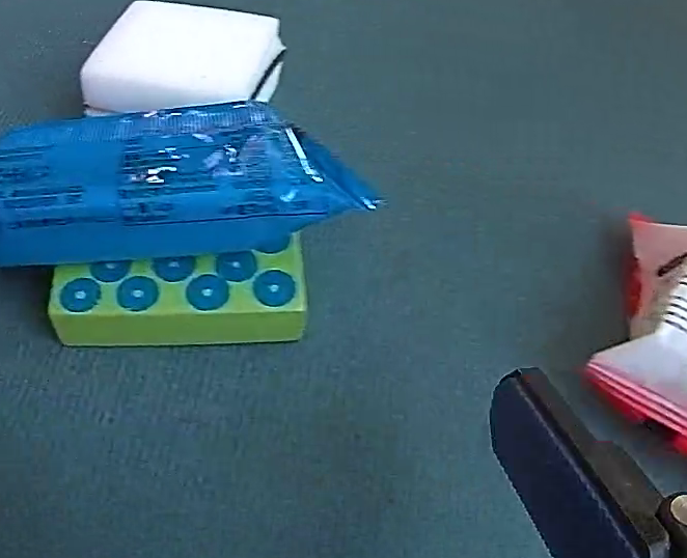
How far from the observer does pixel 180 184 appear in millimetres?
133

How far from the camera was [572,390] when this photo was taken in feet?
0.517

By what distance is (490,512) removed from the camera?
0.452ft

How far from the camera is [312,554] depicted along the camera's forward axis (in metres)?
0.128

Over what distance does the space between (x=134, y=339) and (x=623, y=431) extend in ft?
0.410

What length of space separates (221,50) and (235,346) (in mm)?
87

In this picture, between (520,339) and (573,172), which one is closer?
(520,339)

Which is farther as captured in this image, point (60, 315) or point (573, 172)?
point (573, 172)

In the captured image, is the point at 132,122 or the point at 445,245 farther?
the point at 445,245

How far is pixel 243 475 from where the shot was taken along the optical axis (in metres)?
0.137

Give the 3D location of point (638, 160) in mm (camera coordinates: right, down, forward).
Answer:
(108, -39, 212)

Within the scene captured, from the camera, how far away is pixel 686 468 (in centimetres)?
14.7

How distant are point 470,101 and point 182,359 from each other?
13.6cm

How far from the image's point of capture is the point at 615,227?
7.56 inches

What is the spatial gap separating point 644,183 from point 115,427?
0.184m

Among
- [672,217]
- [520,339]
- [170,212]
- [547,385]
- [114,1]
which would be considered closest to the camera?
[547,385]

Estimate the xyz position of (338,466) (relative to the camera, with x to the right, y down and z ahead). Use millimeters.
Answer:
(0, 42, 141)

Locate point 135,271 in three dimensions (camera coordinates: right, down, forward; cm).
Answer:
(-4.9, -0.1, 14.5)

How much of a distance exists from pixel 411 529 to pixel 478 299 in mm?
65

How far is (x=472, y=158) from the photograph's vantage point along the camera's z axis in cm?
20.2

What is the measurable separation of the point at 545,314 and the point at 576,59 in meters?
0.130

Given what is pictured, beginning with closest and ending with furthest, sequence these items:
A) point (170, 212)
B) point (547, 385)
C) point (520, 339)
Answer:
point (547, 385)
point (170, 212)
point (520, 339)

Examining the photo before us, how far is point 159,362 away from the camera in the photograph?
0.149 meters
